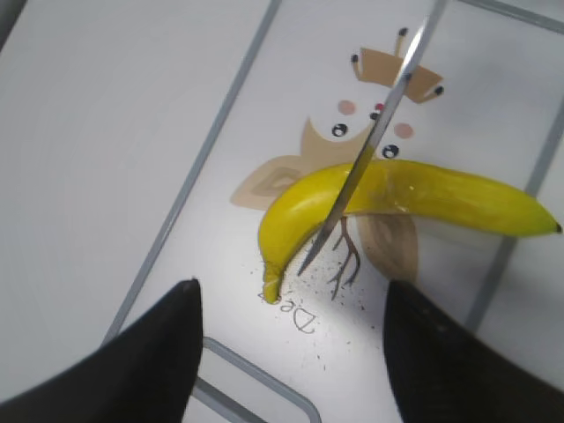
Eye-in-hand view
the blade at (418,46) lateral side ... Right.
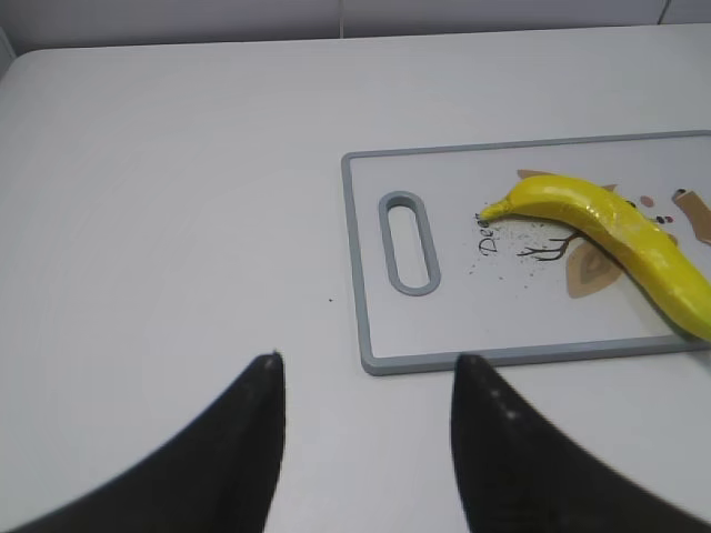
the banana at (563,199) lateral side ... Right.
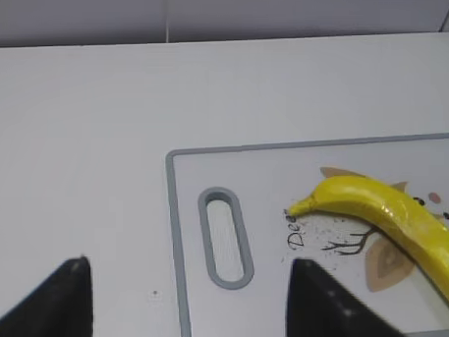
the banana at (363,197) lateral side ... Right.
